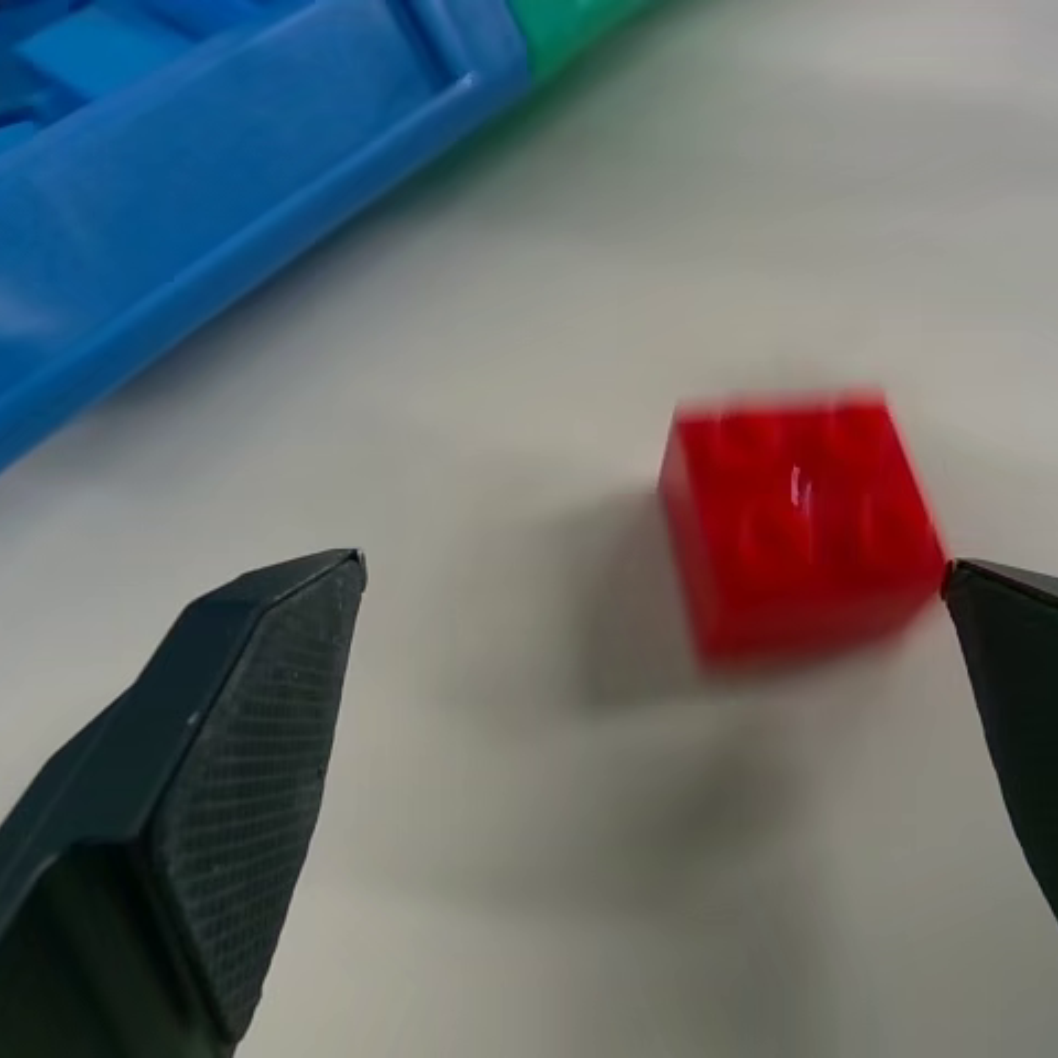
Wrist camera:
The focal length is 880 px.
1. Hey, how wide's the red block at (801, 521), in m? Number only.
0.036
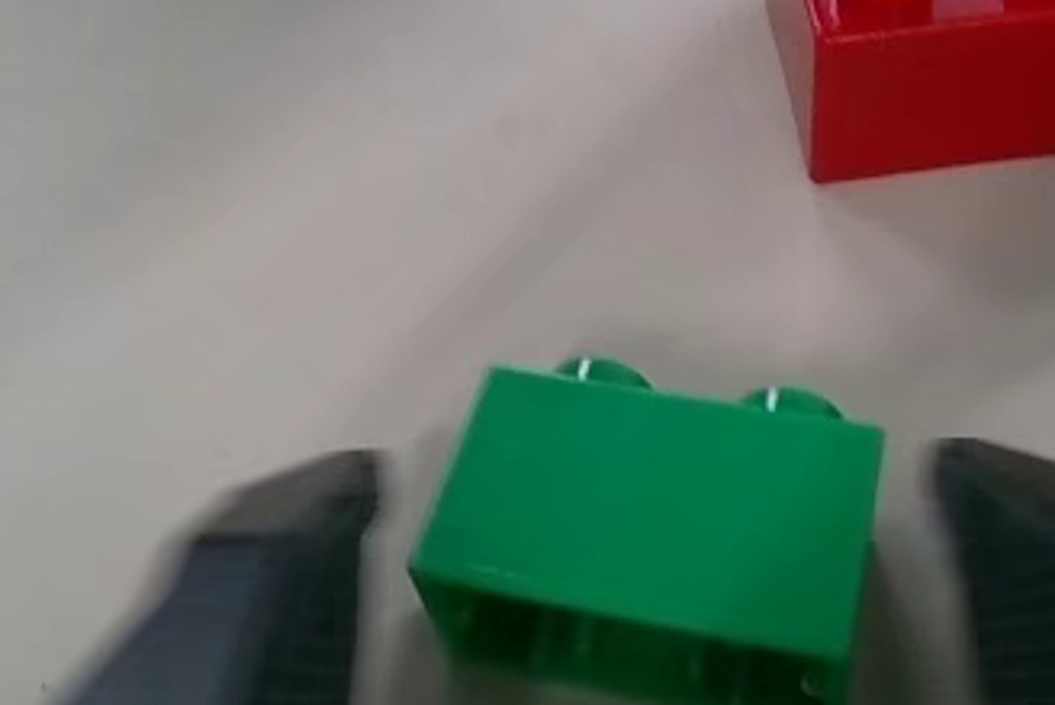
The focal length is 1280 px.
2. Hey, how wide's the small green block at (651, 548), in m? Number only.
0.031
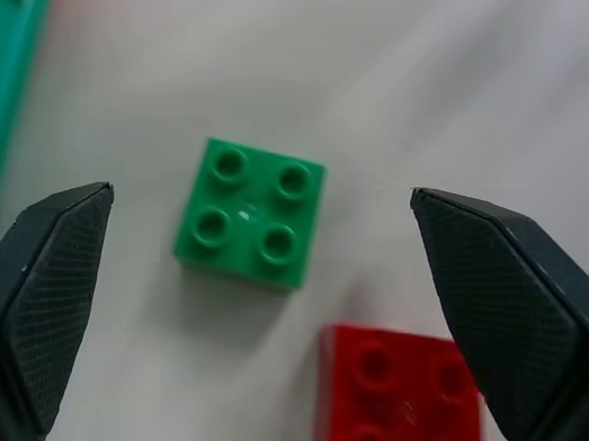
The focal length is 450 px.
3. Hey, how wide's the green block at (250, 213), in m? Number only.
0.032
